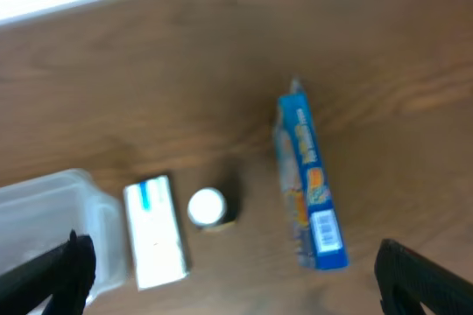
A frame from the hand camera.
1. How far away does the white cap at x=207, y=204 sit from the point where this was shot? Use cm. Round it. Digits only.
26
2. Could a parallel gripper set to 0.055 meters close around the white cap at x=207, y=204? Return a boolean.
True
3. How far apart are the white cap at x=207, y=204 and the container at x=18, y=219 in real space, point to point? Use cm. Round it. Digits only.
30
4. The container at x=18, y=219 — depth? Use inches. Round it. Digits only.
15
